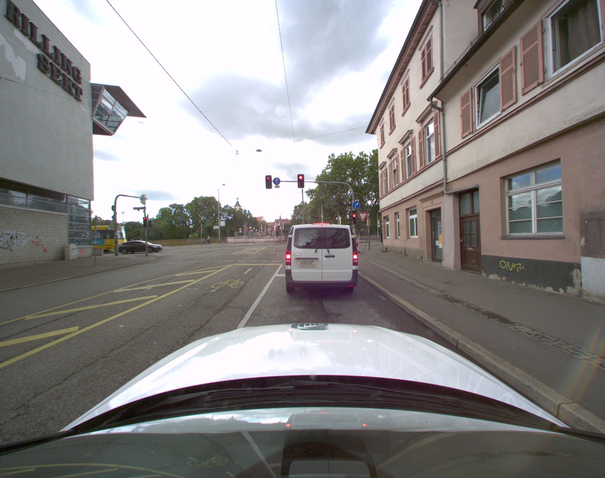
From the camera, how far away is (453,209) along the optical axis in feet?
29.5

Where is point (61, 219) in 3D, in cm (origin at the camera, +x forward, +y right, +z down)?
(1644, -1778, -131)

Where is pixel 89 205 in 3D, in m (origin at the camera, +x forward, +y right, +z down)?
(19.19, -18.42, -2.72)

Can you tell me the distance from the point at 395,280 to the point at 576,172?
470 centimetres

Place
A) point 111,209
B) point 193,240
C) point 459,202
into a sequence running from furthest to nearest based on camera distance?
point 193,240 → point 111,209 → point 459,202

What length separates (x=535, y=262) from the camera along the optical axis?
582 cm

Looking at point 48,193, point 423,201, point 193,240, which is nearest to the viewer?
point 423,201

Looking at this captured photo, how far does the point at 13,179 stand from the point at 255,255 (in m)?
13.5

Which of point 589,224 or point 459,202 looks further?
point 459,202

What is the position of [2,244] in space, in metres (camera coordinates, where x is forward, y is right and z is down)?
(12.51, -16.79, 0.37)

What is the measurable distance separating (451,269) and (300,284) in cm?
686

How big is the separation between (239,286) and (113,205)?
71.3 feet

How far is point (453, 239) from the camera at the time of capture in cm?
905

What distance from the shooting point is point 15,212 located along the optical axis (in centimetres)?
1323

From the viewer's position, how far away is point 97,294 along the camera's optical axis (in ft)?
20.5

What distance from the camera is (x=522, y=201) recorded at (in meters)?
6.32

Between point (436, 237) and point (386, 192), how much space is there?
696 centimetres

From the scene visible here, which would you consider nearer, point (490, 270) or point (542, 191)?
point (542, 191)

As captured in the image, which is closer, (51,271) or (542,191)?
(542,191)

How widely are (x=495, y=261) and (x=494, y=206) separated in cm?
169

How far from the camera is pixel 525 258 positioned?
6.07 meters

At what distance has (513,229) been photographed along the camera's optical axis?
6.71 meters

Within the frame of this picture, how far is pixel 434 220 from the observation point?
11.0 meters
